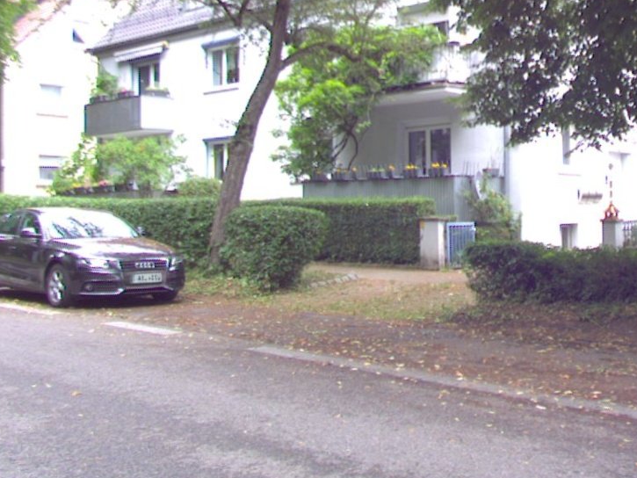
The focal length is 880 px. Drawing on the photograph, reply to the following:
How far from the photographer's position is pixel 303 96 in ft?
68.1

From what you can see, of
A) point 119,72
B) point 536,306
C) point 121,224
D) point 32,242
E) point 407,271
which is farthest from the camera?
point 119,72

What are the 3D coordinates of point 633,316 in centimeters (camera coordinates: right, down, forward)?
(345, 85, 926)

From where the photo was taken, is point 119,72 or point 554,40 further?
point 119,72

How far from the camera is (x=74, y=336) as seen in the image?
10572mm

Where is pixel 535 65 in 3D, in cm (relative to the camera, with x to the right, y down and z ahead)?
(313, -244, 1230)

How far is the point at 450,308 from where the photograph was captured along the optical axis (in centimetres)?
1222

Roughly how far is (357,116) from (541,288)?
13024 mm

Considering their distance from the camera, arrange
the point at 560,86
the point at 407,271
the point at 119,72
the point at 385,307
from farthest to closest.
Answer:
the point at 119,72 → the point at 407,271 → the point at 385,307 → the point at 560,86

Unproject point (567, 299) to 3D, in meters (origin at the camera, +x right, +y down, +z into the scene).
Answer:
(3.06, 0.74, 10.56)

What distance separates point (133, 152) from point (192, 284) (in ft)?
39.7

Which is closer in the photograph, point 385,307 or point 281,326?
point 281,326

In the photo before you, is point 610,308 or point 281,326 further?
point 281,326

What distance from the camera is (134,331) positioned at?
10882 millimetres

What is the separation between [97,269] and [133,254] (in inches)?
20.8

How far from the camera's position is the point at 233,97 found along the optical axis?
2714cm

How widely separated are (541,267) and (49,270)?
7.14 m

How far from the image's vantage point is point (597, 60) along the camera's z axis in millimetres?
10926

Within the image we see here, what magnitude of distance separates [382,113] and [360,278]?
23.8 feet

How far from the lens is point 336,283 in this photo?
611 inches

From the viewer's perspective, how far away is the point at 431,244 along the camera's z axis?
696 inches

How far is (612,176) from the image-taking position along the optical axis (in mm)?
22817

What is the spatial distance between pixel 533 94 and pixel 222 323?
5179 mm
